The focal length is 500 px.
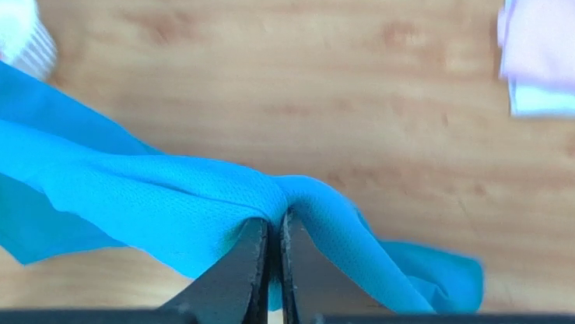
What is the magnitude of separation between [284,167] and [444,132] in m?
0.18

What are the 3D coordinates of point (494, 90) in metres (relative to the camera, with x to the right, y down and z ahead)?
(0.224, -0.077, 0.544)

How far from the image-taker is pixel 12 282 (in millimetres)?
592

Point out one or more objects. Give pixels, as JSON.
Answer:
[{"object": "cloth", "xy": [139, 192]}]

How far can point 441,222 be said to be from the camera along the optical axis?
50.9 cm

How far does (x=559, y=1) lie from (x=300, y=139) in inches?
11.74

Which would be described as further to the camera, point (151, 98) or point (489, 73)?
point (151, 98)

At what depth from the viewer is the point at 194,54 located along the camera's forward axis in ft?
2.13

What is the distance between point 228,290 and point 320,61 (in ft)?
1.77

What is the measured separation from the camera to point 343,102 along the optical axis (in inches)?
22.80

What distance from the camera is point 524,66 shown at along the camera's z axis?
49.5 centimetres

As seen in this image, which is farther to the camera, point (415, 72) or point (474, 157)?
point (415, 72)

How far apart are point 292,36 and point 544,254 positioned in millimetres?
370

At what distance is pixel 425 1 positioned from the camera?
601 mm

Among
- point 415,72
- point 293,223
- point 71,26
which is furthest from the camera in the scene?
point 71,26

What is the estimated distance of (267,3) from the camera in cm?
65.1

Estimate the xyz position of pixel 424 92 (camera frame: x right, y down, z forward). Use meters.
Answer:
(0.153, -0.078, 0.562)

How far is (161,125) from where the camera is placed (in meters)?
0.62
